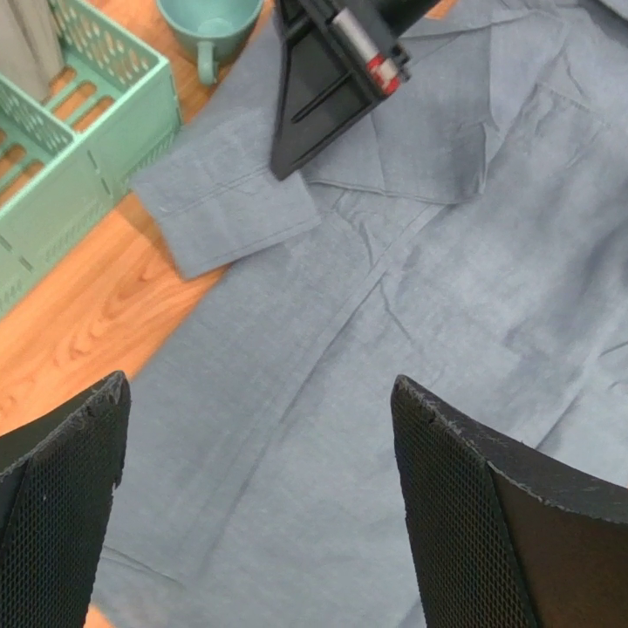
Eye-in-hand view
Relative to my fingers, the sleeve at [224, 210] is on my left.
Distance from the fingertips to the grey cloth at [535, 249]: 36.6 centimeters.
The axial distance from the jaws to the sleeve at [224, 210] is 22.9 centimeters.
